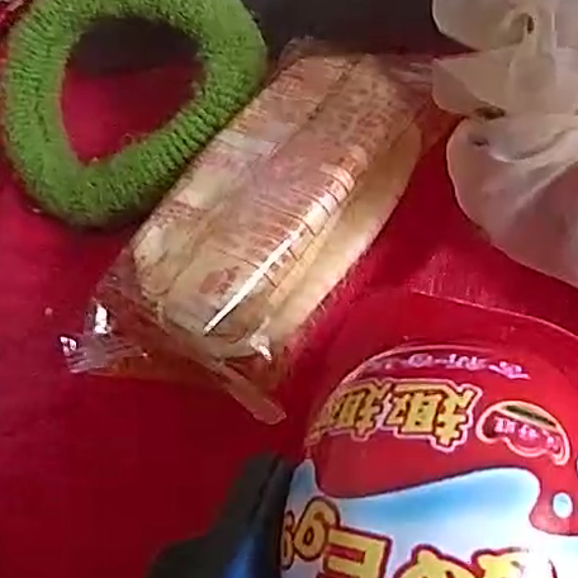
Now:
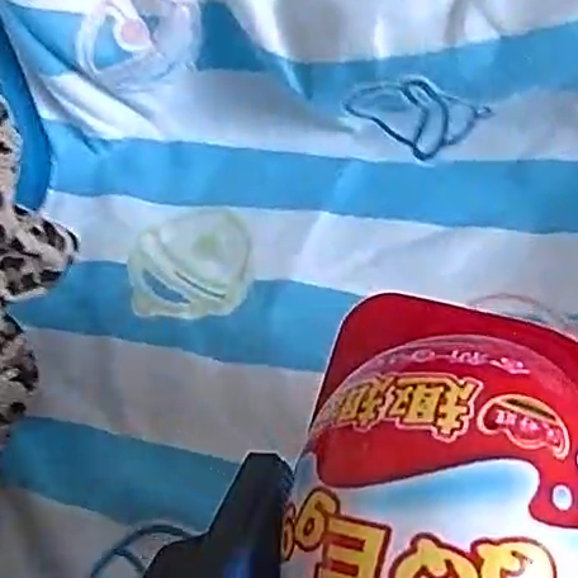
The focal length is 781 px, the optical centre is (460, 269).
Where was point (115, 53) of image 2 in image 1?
out of view
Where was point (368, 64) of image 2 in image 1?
out of view
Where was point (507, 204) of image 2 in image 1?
out of view
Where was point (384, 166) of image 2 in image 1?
out of view
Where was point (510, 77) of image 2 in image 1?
out of view
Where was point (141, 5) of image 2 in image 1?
out of view
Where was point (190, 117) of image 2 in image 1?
out of view
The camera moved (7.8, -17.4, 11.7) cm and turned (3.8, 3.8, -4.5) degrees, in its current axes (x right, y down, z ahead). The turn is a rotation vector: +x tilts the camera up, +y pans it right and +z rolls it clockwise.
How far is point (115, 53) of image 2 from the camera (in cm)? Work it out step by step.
Match in image 1: out of view, so can't triangulate
Depth ≈ 19.2 cm
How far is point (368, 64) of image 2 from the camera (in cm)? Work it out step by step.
Match in image 1: out of view, so can't triangulate
Depth ≈ 18.0 cm
